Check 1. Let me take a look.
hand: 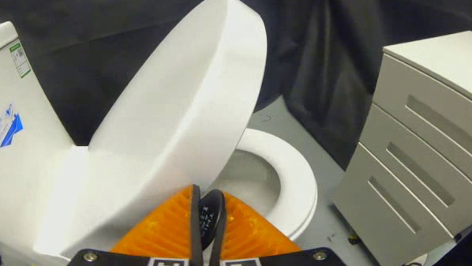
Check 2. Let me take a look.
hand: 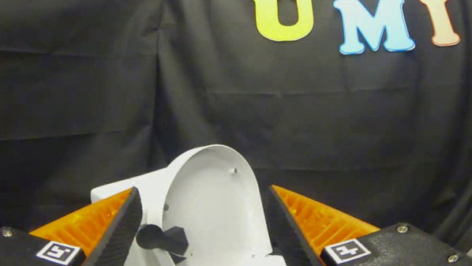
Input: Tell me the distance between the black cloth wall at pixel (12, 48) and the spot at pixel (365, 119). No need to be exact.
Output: 145 cm.
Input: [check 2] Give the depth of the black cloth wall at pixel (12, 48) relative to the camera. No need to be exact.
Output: 65 cm.
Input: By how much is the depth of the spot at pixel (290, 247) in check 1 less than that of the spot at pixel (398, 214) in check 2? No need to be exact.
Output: 88 cm.
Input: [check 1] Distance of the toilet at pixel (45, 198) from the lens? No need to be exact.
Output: 30 cm.
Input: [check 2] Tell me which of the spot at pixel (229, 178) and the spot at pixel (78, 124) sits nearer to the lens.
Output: The spot at pixel (229, 178).
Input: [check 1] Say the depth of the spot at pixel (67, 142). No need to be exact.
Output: 42 cm.
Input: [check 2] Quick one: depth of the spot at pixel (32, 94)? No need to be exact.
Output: 75 cm.
